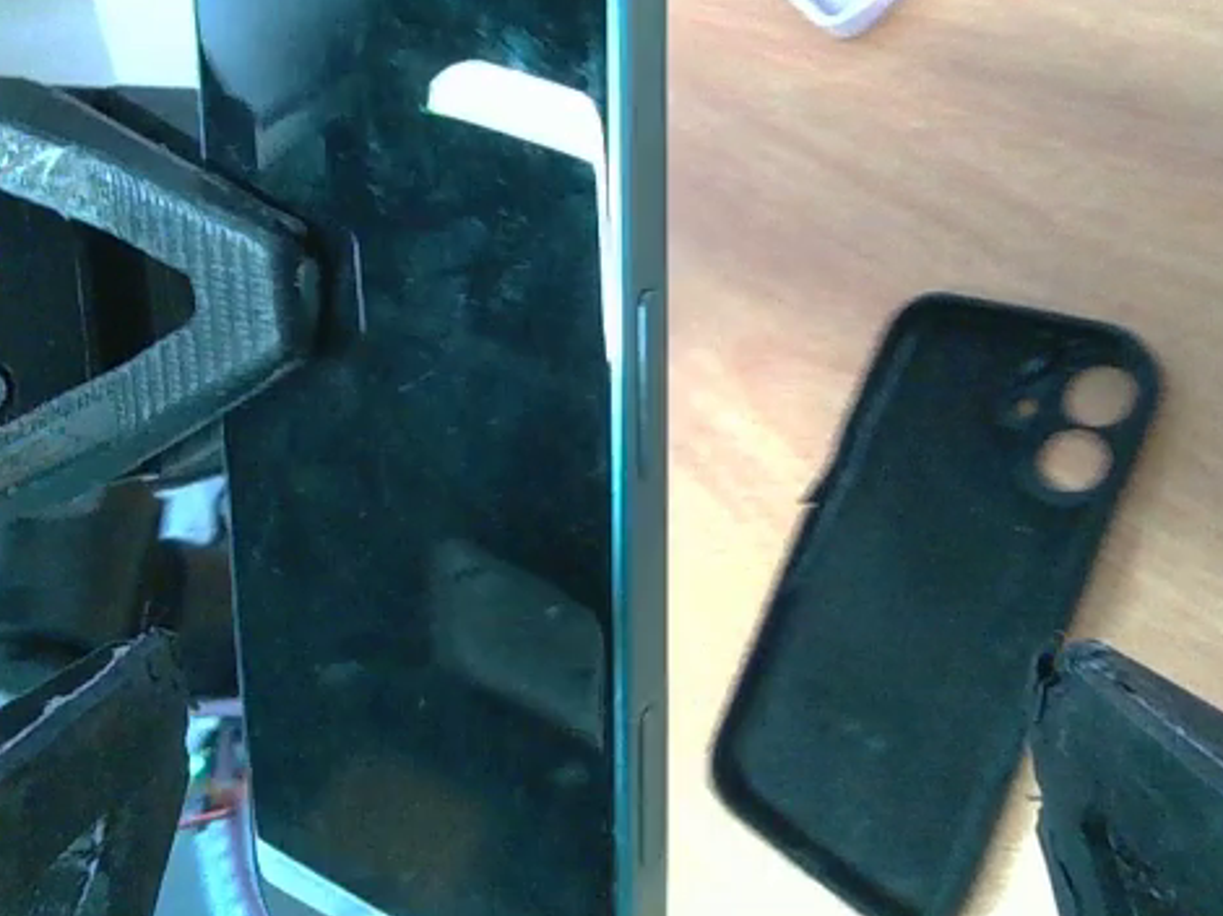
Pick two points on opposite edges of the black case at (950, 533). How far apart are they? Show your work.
True span ≈ 15.5 cm
Opposite edges: (819, 879), (1035, 310)
Span in the image = √((1035 - 819)² + (879 - 310)²) = 609 px
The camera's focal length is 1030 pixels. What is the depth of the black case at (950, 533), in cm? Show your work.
Distance = focal length · true span / span in the image = 1030 · 15.5 / 609 = 26.2 cm
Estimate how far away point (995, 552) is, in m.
0.25
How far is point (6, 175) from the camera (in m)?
0.13
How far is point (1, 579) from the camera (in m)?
0.34
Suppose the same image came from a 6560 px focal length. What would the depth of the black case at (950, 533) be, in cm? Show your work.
Distance = focal length · true span / span in the image = 6560 · 15.5 / 609 = 167.0 cm
